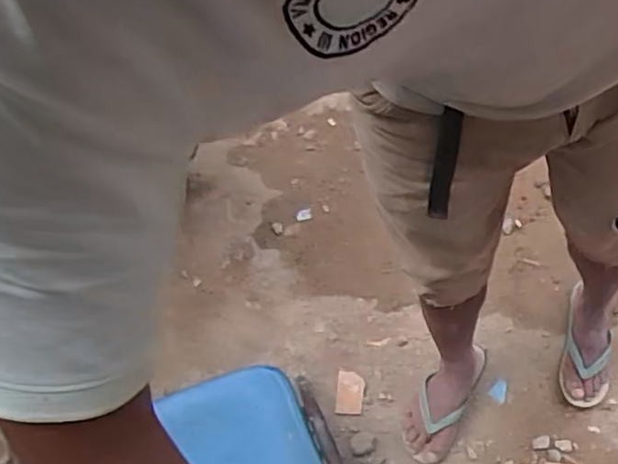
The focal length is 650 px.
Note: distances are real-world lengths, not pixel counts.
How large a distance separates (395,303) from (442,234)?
0.621 m

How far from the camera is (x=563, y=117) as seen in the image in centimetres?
63.5

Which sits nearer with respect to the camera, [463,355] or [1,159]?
[1,159]

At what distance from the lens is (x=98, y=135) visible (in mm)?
253

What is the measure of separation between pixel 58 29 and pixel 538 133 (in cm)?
52.4

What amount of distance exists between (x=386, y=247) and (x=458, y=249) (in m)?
0.652

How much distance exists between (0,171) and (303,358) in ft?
3.805

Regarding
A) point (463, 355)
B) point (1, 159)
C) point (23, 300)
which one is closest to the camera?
point (1, 159)

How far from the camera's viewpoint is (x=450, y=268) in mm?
875

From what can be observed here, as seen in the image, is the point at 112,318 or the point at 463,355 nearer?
the point at 112,318

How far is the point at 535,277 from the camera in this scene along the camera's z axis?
1371 millimetres

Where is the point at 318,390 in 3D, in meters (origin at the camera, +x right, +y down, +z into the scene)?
(0.022, 0.322, 1.306)

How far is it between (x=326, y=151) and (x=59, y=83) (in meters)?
1.422

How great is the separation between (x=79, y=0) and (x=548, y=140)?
21.08 inches

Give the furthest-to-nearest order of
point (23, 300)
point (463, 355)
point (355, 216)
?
point (355, 216), point (463, 355), point (23, 300)

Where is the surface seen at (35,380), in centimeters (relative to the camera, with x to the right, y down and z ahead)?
(-12.6, 7.1, 32.3)

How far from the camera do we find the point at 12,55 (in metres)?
0.224

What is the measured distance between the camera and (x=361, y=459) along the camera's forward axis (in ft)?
4.012

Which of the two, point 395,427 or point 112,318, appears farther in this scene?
point 395,427

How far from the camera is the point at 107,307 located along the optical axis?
1.060 ft

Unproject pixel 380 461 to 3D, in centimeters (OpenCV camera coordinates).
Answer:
(13.9, 44.6, 121.8)

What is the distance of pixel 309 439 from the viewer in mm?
1057

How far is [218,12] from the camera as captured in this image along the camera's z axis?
9.82 inches
